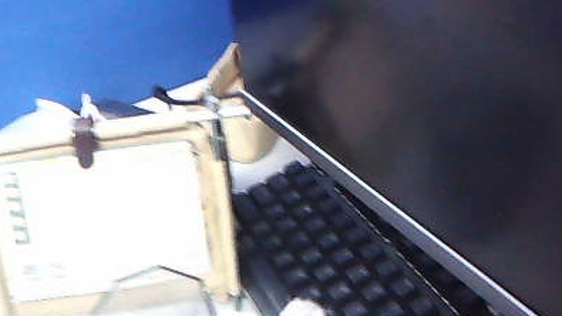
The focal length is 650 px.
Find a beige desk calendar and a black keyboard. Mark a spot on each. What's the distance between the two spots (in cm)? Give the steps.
Beige desk calendar: at (66, 228), depth ≈ 51.0 cm
Black keyboard: at (309, 245), depth ≈ 51.5 cm
Offset in the image plane ≈ 19.3 cm
Depth offset = 51.5 - 51.0 = 0.5 cm
Straight-line distance = √(offset in the image plane² + depth offset²) = √(19.3² + 0.5²) = 19.3 cm
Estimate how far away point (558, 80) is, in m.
0.252
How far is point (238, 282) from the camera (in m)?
0.516
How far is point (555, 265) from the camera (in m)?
0.296
